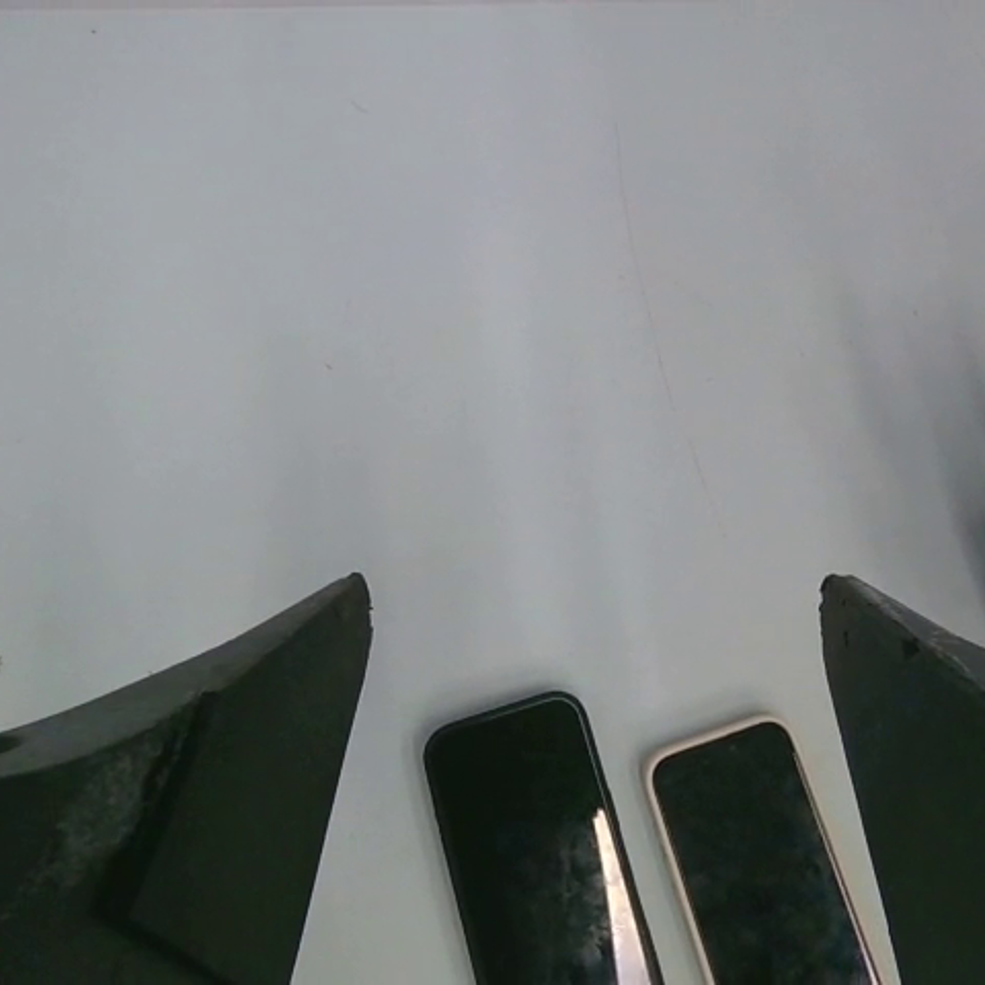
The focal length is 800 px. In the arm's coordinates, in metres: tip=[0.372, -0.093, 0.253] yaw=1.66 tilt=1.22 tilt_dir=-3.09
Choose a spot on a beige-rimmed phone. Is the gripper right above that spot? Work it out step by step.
Beige-rimmed phone: at (756, 877)
Spot straight below the gripper: (548, 702)
Error right in the image ≈ 0.093 m
Error up in the image ≈ -0.076 m
Image right, in the arm's axes = (cos(yaw), sin(yaw)) = (cos(1.66), sin(1.66)) = (-0.089, 0.996)
Image up, in the arm's axes = (-sin(yaw), cos(yaw)) = (-0.996, -0.089)
Move = error right × image right + error up × image up = 0.093 × (-0.089, 0.996) + (-0.076) × (-0.996, -0.089) = (0.067, 0.099) m
New position = tip + move = (0.372, -0.093) + (0.067, 0.099) = (0.439, 0.006) m
Length of the move = √(0.067² + 0.099²) = 0.120 m
Lined up (within 0.02 m)? 0.120 ≥ 0.02, so no
